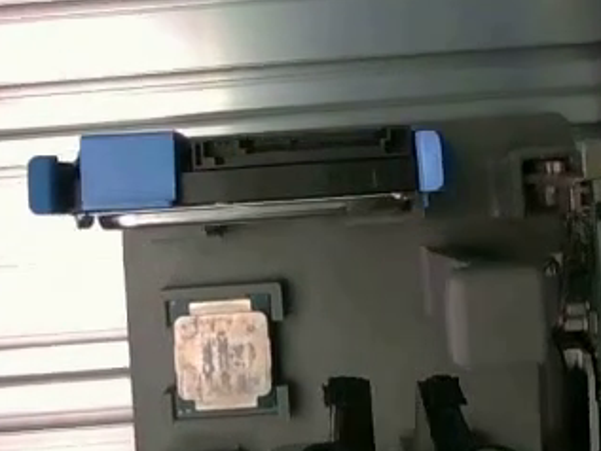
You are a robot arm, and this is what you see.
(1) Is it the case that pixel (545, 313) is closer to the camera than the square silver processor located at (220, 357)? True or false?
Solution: True.
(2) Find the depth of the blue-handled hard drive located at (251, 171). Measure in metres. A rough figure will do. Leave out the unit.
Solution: 0.21
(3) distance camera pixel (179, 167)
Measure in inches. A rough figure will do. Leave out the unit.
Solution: 8
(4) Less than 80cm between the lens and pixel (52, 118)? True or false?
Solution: True.
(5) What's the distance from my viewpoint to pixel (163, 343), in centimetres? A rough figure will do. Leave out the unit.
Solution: 36
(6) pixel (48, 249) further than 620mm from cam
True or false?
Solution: False.
